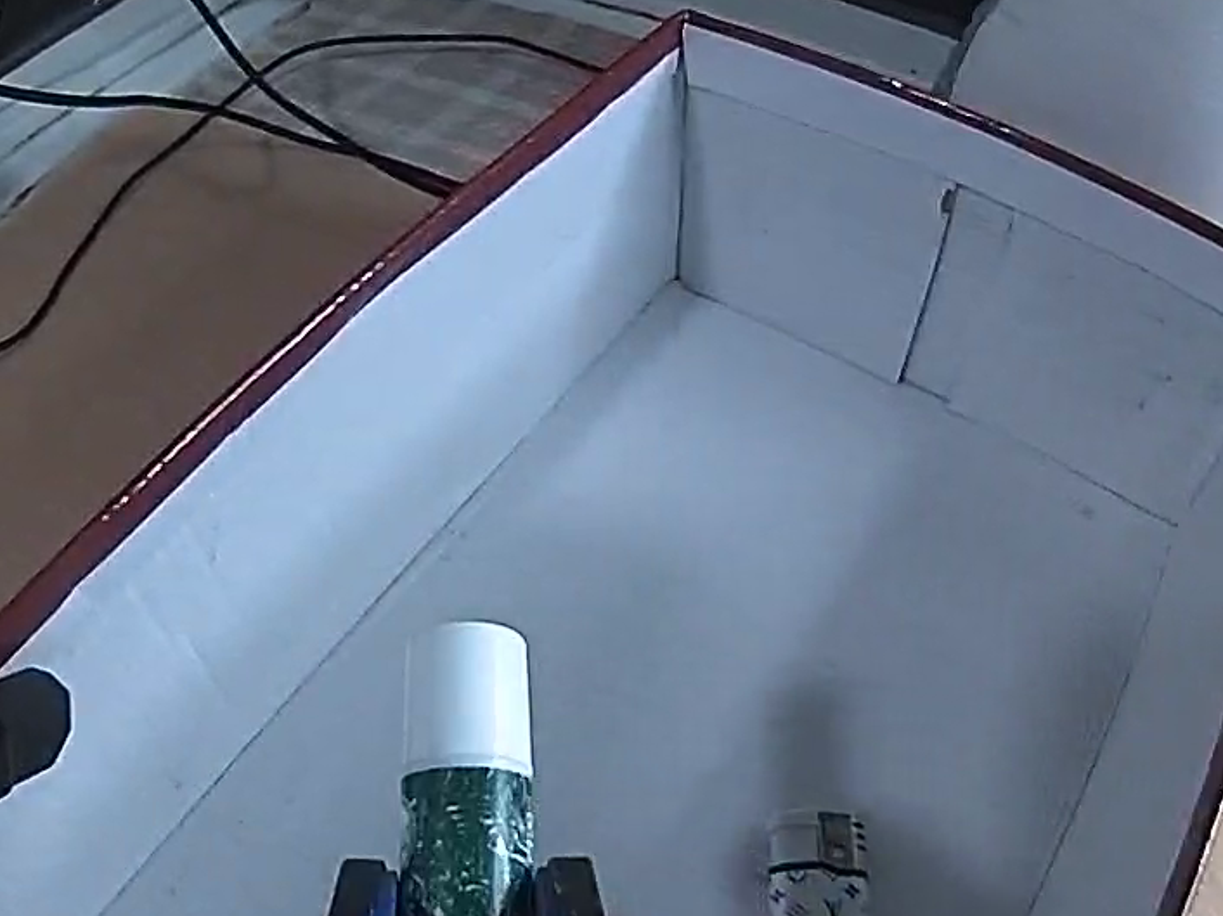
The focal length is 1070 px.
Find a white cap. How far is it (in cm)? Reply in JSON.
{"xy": [472, 714], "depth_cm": 12.9}
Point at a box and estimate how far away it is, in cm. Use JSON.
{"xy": [867, 456], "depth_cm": 30.0}
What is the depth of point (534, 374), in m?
0.297
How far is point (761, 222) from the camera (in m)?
0.303
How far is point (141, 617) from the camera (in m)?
0.207
